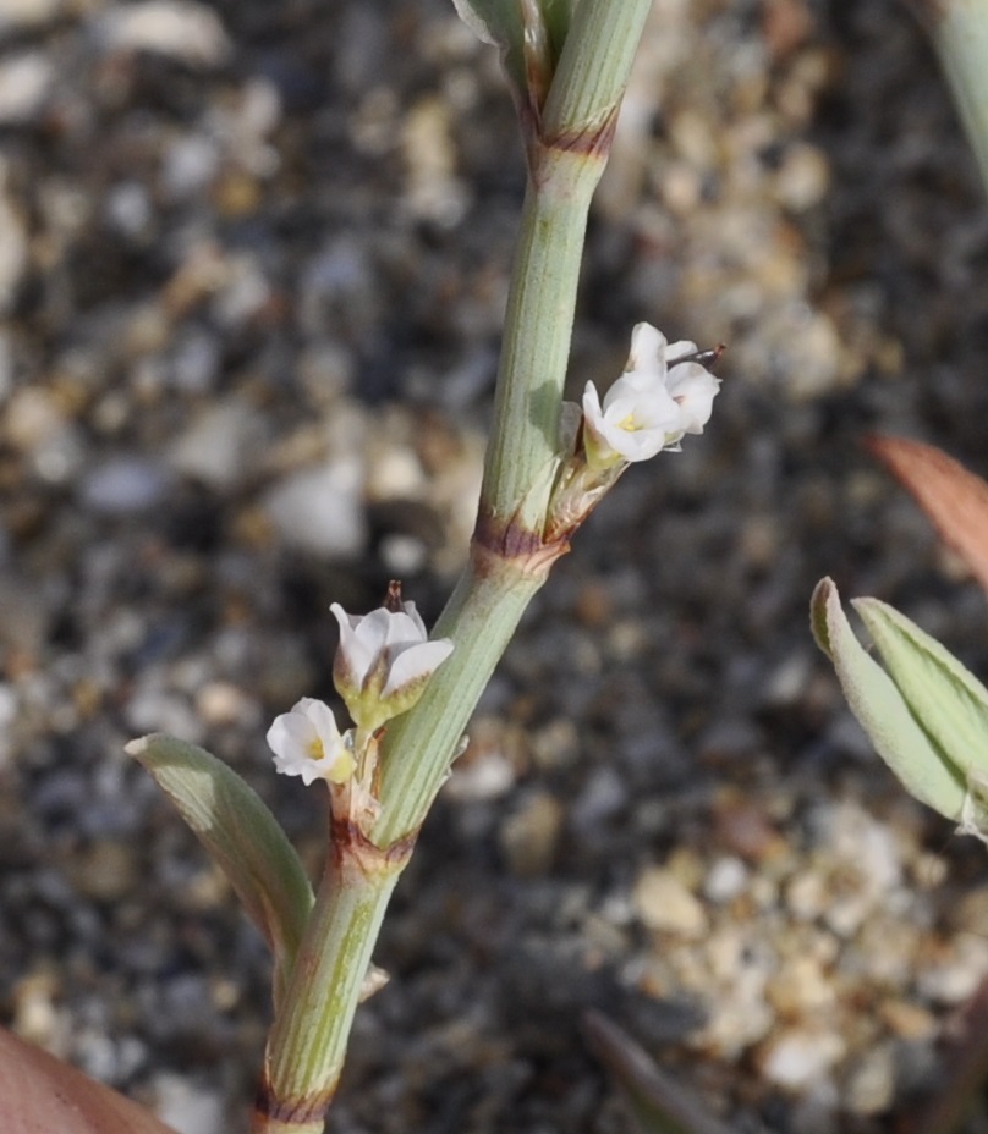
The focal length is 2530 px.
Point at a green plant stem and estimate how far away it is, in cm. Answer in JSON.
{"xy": [537, 345], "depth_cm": 7.7}
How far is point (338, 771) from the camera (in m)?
0.077
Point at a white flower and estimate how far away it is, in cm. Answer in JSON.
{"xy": [647, 402], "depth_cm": 7.6}
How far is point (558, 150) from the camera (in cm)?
7.6
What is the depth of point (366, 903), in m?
0.080
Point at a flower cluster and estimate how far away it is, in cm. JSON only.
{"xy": [366, 692], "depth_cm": 7.6}
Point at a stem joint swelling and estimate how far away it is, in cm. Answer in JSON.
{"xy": [512, 548], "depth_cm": 7.7}
